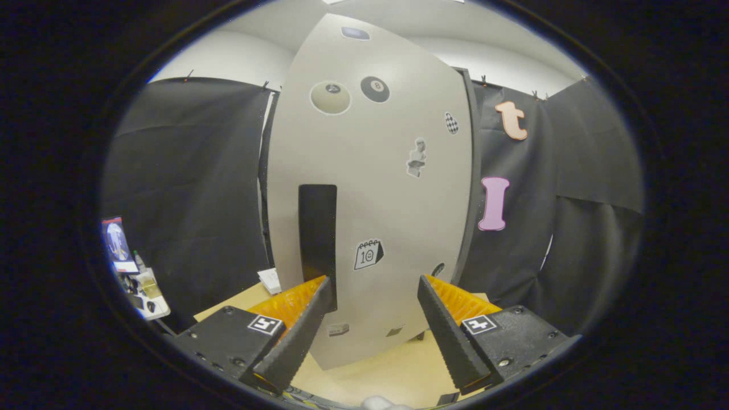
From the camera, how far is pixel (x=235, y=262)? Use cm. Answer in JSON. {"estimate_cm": 91.7}
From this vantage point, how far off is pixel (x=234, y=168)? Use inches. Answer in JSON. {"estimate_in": 35.7}
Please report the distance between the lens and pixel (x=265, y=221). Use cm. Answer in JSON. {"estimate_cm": 106.1}
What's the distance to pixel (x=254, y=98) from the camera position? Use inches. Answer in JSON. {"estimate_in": 35.6}
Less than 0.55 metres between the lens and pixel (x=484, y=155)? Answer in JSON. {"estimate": false}
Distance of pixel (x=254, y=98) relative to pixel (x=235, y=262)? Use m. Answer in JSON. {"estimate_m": 1.317}
